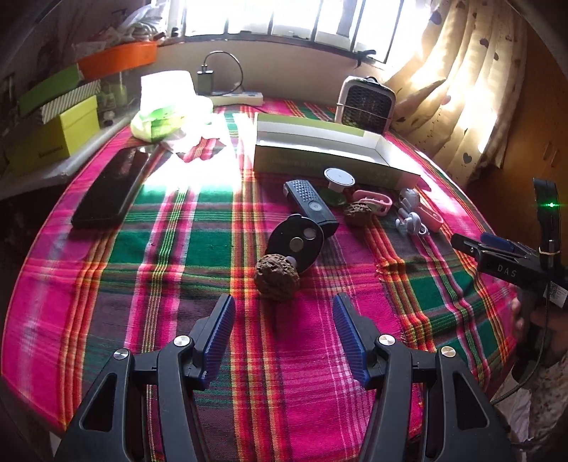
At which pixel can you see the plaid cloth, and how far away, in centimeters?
(198, 256), 16.6 centimeters

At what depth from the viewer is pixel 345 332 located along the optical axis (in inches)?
3.63

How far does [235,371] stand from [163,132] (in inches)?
13.30

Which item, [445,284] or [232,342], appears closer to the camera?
[232,342]

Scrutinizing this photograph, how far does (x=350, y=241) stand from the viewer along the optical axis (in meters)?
0.202

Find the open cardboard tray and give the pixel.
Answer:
[320, 149]

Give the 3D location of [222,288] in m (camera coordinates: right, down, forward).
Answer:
(-0.044, 0.033, 0.150)

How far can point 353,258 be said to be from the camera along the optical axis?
0.619 feet

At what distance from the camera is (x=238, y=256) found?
17.2 cm

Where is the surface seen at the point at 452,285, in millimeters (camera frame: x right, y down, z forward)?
(183, 48, 183)

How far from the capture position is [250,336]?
13.1cm

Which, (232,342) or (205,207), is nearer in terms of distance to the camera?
(232,342)

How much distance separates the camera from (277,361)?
0.400 feet

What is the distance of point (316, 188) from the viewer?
0.825ft

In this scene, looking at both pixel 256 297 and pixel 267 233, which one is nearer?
pixel 256 297

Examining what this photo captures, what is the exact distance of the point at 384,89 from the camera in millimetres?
330

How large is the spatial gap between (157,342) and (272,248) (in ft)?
0.357

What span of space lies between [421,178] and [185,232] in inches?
16.03

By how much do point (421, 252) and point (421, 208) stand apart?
66 mm
